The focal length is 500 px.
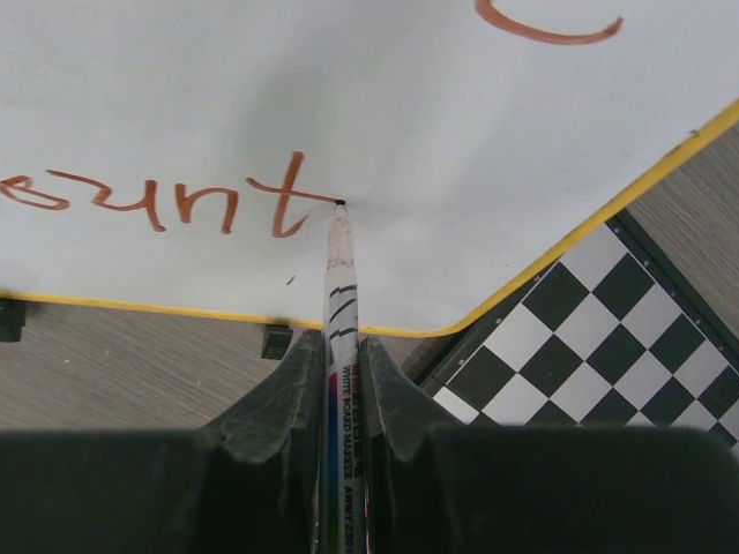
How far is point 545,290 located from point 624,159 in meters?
0.177

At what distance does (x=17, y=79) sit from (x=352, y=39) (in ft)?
0.284

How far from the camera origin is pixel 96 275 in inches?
8.95

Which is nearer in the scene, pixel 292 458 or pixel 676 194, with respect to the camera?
pixel 292 458

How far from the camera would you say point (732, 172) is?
0.353 m

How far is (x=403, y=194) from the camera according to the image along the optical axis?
0.561ft

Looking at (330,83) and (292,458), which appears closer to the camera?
(292,458)

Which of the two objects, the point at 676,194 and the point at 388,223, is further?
the point at 676,194

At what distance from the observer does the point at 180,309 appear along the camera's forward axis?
264 millimetres

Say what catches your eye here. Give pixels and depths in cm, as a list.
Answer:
- whiteboard marker (343, 312): 14.1 cm

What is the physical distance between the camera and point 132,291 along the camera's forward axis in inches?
9.58

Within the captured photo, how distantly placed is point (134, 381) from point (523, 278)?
0.764 feet

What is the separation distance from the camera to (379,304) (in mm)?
255

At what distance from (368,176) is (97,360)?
0.222m

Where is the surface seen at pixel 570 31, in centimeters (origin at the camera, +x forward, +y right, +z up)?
(11.4, 4.5, 5.5)

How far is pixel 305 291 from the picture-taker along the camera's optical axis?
242 millimetres

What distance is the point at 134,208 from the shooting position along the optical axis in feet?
0.583

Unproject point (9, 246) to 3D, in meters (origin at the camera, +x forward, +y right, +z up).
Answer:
(0.201, -0.150, 0.013)
